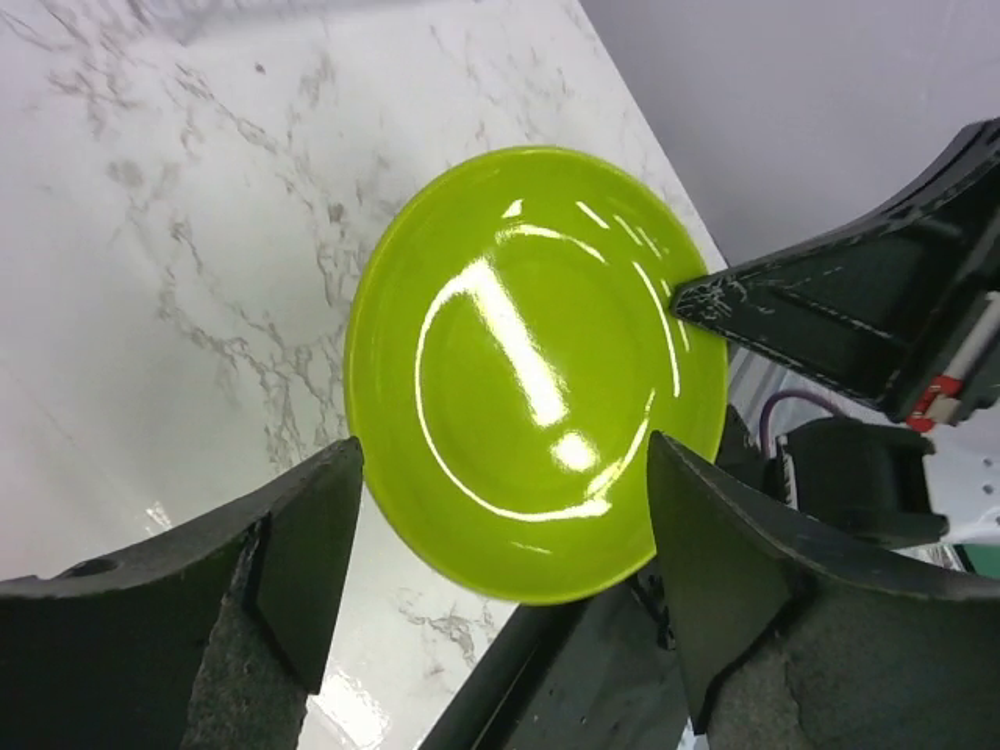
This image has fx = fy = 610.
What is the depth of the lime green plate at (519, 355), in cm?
20.9
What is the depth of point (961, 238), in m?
0.19
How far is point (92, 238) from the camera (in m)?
0.24
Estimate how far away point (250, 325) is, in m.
0.28
